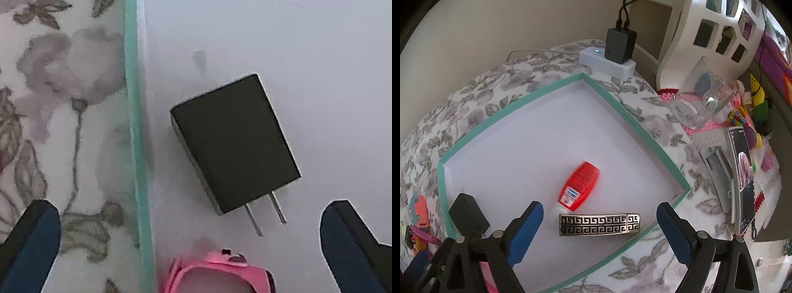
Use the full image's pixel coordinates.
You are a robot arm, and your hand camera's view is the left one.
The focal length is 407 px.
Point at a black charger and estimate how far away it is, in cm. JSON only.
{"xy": [231, 151], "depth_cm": 16.7}
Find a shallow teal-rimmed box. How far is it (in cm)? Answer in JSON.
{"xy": [131, 69], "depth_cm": 18.1}
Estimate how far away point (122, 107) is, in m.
0.206
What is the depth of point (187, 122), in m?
0.170
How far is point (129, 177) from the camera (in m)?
0.194
